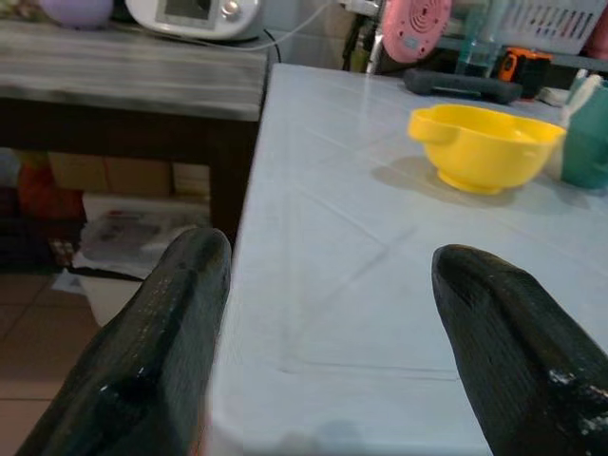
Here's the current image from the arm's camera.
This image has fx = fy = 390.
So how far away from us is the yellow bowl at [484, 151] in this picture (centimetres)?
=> 30.2
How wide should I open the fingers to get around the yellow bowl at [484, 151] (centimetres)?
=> 10.9
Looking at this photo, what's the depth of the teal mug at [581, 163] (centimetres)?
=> 36.8
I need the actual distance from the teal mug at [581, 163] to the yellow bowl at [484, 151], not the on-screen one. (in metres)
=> 0.141
